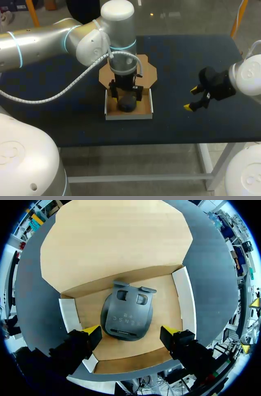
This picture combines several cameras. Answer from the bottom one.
* **point column 197, row 285 → the phone stand @ column 127, row 318 length:** 16 cm.
* **straight-line distance point column 194, row 239 to point column 163, row 270:** 17 cm.
* **more distant of point column 197, row 285 / the phone stand @ column 127, row 318:** Point column 197, row 285.
* **point column 185, row 269 depth from viewpoint:** 10 cm.
* **point column 194, row 239 depth from viewpoint:** 15 cm.
